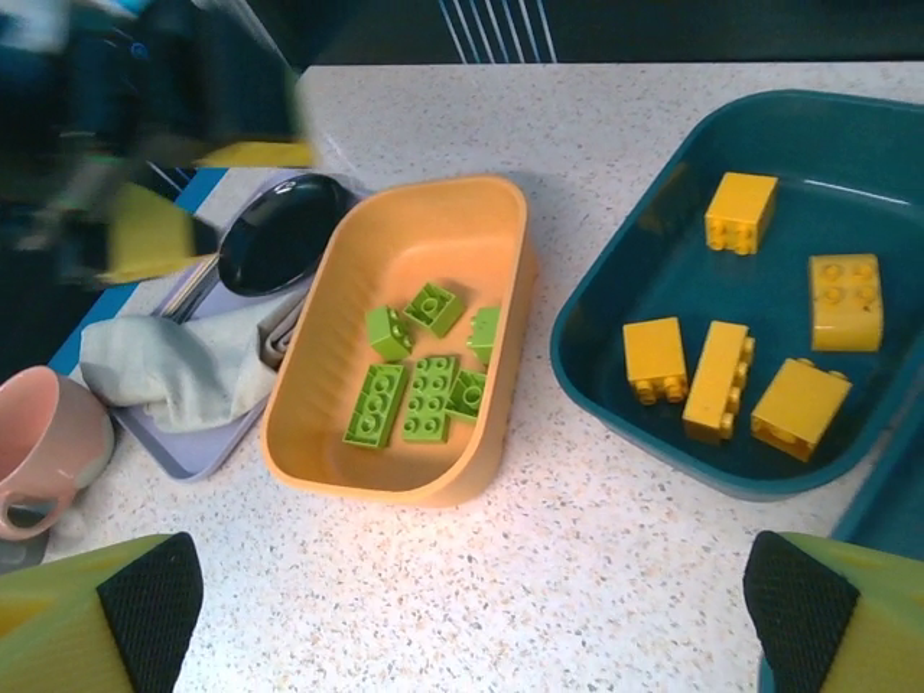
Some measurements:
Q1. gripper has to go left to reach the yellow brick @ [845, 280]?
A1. no

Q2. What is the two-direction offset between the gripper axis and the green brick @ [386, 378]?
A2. left: 6.1cm; down: 13.3cm

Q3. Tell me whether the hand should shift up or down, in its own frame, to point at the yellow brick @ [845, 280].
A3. down

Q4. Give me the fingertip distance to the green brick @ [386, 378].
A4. around 33.6cm

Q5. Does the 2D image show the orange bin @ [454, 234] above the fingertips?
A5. yes

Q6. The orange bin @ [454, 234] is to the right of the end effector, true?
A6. no

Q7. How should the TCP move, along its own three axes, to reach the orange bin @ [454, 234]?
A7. left: 1.2cm; down: 4.7cm; forward: 39.4cm

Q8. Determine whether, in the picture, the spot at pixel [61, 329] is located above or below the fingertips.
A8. above

